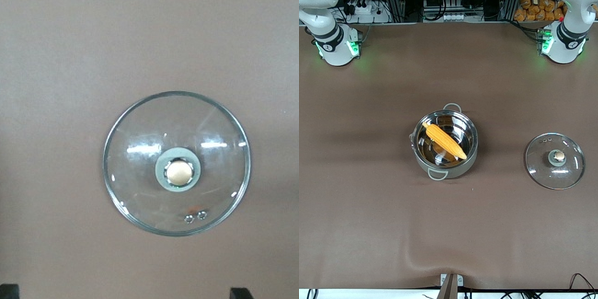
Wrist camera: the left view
For a two-finger grasp, how wide is the lid at [177, 164] in mm? No need to be exact. Return JSON.
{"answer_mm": 241}

What is the depth value of the lid at [177, 164] in mm? No need to be exact. Return JSON.
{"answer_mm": 532}

